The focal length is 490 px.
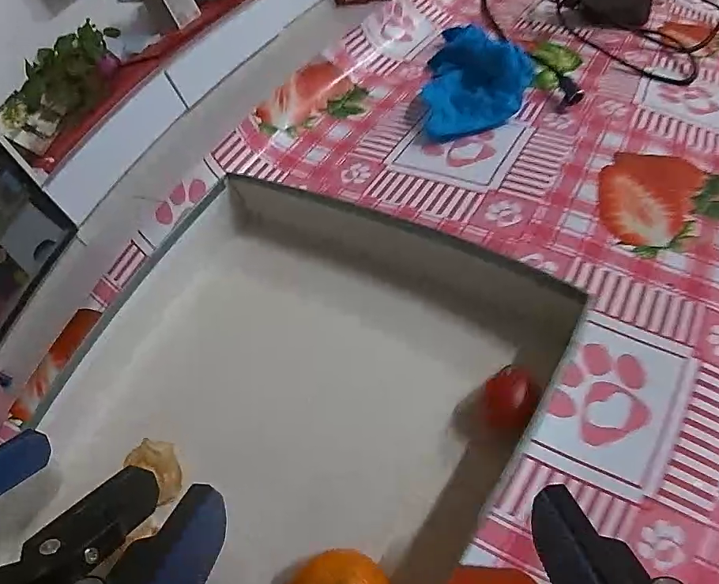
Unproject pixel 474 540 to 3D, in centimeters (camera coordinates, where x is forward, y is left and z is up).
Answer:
(15.4, -4.1, -8.8)

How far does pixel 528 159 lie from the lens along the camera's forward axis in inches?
10.47

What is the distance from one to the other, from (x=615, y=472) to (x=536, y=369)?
5.3 centimetres

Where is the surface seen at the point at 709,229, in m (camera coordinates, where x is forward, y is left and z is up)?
(0.204, -0.180, 0.039)

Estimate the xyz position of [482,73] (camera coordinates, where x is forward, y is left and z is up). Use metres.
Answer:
(0.303, -0.081, 0.152)

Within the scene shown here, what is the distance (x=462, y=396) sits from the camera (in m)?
0.190

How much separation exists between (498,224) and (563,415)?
108 mm

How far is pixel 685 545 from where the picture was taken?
0.428ft

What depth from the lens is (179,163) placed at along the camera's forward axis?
1433mm

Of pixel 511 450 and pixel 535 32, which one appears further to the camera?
pixel 535 32

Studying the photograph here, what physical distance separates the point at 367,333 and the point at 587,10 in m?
0.353

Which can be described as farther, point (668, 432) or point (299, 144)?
point (299, 144)

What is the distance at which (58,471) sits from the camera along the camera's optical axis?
223mm

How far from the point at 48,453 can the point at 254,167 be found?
21.4 cm

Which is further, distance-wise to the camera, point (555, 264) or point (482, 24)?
point (482, 24)

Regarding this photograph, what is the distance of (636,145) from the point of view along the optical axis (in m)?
0.251

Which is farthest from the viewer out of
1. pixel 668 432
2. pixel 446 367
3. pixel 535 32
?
pixel 535 32

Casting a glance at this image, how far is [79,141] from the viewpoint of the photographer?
126.4 cm

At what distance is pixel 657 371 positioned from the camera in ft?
0.568

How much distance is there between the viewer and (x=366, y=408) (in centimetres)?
20.0

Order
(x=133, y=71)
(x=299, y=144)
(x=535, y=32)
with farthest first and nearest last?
1. (x=133, y=71)
2. (x=535, y=32)
3. (x=299, y=144)

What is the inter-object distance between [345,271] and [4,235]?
141.6 centimetres

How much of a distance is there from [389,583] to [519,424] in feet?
0.253
